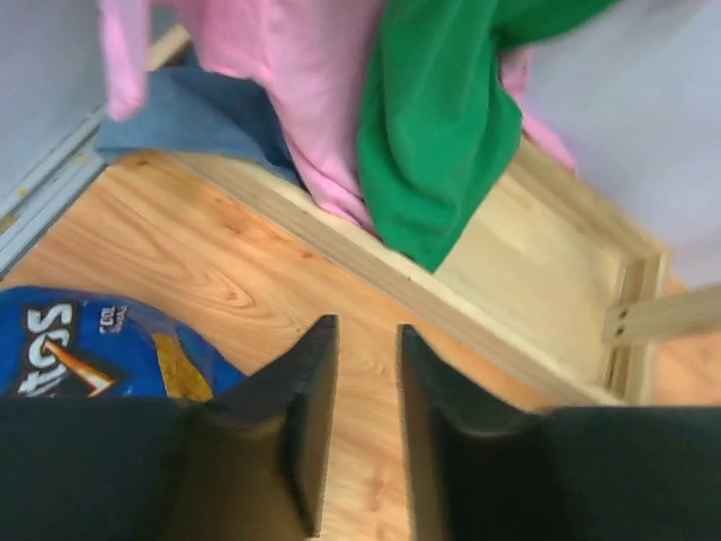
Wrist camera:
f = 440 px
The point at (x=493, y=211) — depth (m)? 0.505 meters.
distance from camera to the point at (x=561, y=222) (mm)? 543 millimeters.
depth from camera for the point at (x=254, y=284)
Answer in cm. 37.5 centimeters.
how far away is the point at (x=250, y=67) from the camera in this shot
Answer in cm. 22.0 centimeters.
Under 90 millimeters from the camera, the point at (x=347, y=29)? No.
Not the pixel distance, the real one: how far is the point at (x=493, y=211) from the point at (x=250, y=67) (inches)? 13.8 inches.
